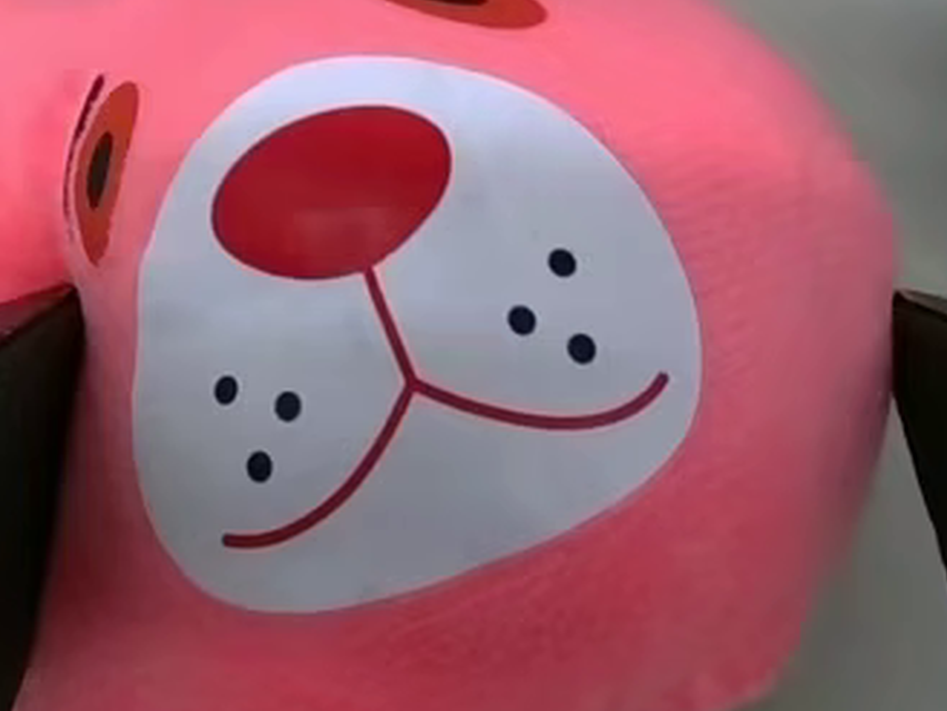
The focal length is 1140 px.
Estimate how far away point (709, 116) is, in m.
0.087
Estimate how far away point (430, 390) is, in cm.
8.0
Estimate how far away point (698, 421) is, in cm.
8.0
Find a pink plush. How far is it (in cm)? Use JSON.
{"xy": [479, 266], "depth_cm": 8.2}
